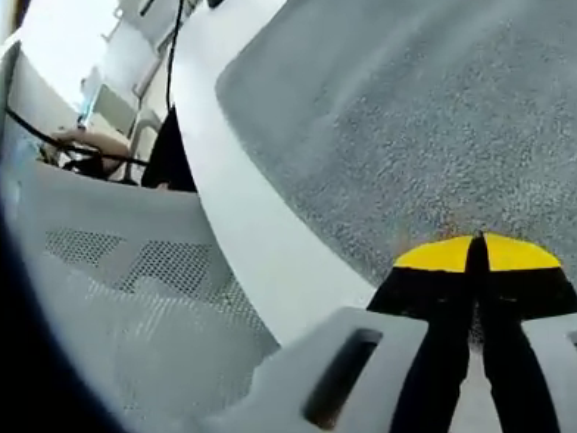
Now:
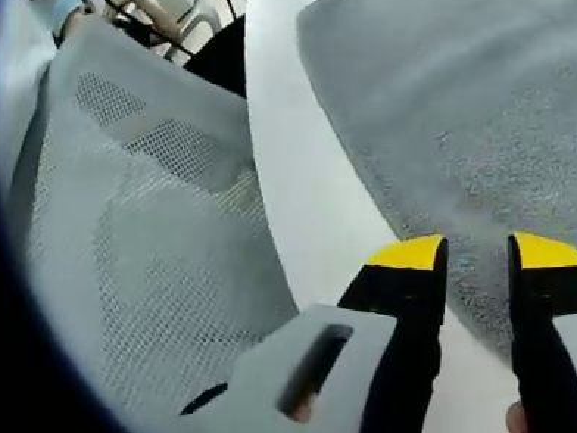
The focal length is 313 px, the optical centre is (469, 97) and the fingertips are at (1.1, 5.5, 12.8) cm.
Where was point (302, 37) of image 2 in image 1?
[225, 104]
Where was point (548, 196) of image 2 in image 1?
[529, 193]
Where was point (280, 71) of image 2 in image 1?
[218, 149]
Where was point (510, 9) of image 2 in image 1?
out of view
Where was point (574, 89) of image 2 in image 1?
[519, 58]
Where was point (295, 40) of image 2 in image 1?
[220, 110]
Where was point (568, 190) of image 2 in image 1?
[551, 178]
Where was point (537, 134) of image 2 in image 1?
[494, 125]
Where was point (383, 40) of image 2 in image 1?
[300, 77]
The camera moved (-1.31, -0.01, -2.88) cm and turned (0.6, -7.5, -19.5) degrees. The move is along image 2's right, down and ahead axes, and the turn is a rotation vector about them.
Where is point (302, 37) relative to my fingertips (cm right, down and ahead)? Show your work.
Same point in image 1: (225, 104)
Lens distortion: too large to triangulate
Depth by eye ~ 27.5 cm
Right of the camera ~ -16.6 cm
Down from the camera ~ -6.0 cm
From the fingertips = (right, down, depth) - fingertips = (-16.6, -6.0, 27.5) - (1.1, 5.5, 12.8) = (-17.7, -11.5, 14.7) cm
Between the fingers? no
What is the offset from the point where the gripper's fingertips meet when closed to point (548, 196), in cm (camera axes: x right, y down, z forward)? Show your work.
Same point in image 1: (529, 193)
Lens distortion: small
With the camera's turn undone = (529, 193) rotated by (-0.6, 7.5, 19.5) degrees = (535, 221)
Parallax in y = 221 - 196 = 25 px
Pixels from centre = 221 - 97 = 124 px
Depth = (focal length * move down - pixels from centre * move ahead) / parallax = (313 * (-0.01) - 124 * (-2.88)) / 25 = (-3.13 - (-357.12)) / 25 = 353.99 / 25 = 14.2 cm
Right of the camera ~ 3.8 cm
Down from the camera ~ 4.8 cm
From the fingertips = (right, down, depth) - fingertips = (3.8, 4.8, 14.2) - (1.1, 5.5, 12.8) = (2.7, -0.7, 1.4) cm
Between the fingers? maybe
